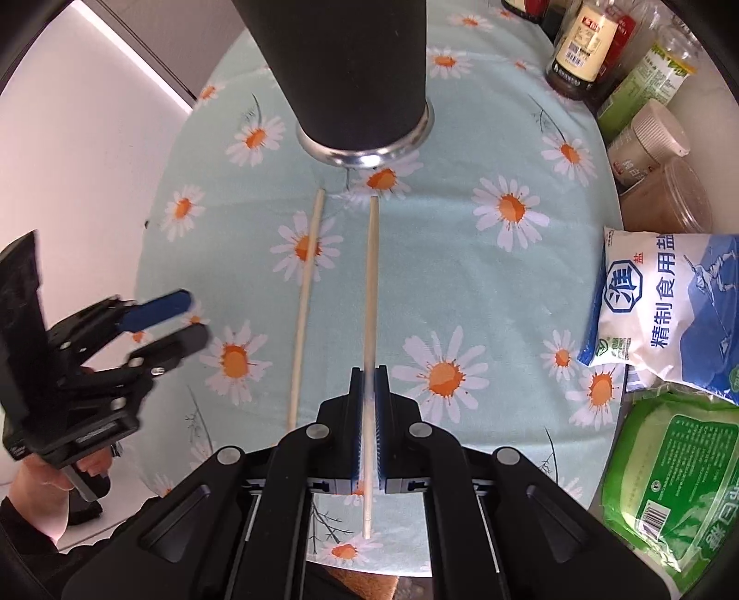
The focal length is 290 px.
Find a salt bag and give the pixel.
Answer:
[665, 304]

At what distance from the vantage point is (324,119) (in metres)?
0.159

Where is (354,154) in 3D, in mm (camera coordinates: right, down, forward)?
(-9, -116, 194)

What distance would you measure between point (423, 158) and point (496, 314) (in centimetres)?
12.8

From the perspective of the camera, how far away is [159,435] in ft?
0.678

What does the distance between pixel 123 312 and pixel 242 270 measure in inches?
3.99

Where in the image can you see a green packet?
(669,480)

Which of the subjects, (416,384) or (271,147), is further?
(271,147)

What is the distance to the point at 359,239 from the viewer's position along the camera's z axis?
0.195 metres

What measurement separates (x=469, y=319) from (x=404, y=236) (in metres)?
0.072

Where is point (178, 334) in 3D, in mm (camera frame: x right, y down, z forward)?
(-106, 16, 133)

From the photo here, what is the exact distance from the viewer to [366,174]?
7.85 inches

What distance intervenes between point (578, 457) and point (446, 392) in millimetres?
134

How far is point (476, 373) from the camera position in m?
0.176

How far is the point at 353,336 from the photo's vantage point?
18.9 cm

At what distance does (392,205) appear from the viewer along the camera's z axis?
19.4 cm

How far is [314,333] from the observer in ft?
0.634

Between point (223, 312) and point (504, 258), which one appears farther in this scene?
point (223, 312)

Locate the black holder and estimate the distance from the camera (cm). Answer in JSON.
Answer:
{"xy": [355, 69], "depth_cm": 11.2}
